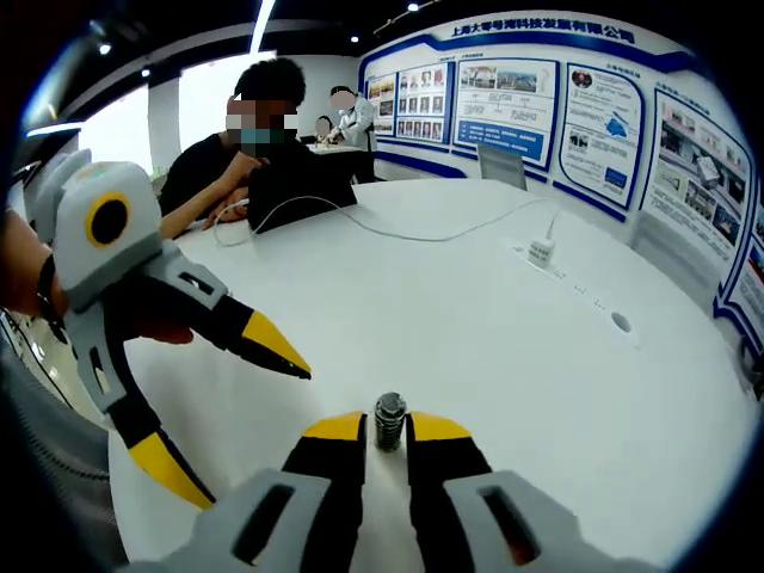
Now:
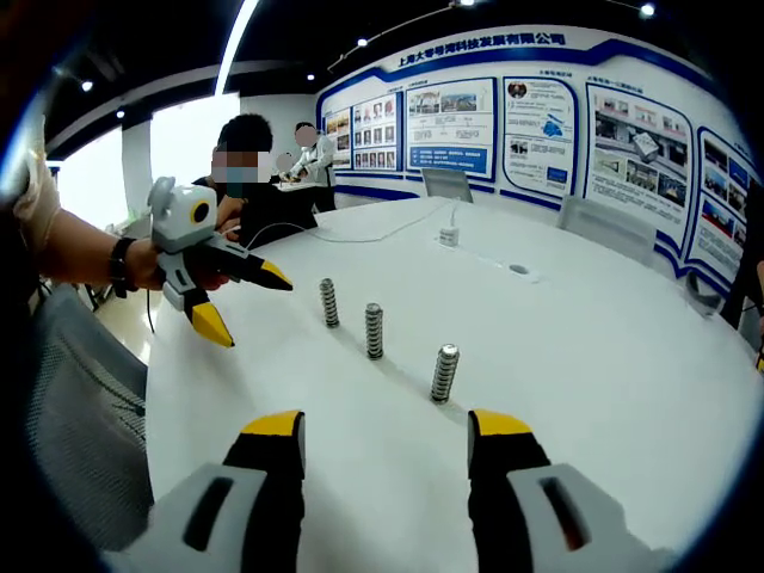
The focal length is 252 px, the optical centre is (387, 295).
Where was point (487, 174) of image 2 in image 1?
[541, 162]
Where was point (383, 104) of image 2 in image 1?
[433, 73]
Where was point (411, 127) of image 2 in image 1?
[462, 99]
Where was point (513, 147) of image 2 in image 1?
[573, 138]
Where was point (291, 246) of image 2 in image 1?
[322, 232]
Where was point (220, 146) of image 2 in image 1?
[236, 96]
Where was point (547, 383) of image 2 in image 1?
out of view
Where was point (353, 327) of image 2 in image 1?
hidden
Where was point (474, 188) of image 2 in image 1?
[527, 174]
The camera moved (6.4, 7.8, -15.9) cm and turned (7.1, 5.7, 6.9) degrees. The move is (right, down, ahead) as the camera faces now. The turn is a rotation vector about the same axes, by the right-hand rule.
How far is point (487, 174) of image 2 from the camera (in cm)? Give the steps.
Same point in image 1: (541, 162)
Lens distortion: too large to triangulate
Depth ≈ 203.8 cm
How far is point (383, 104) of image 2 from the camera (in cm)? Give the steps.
Same point in image 1: (433, 73)
Lens distortion: too large to triangulate
Depth ≈ 258.6 cm
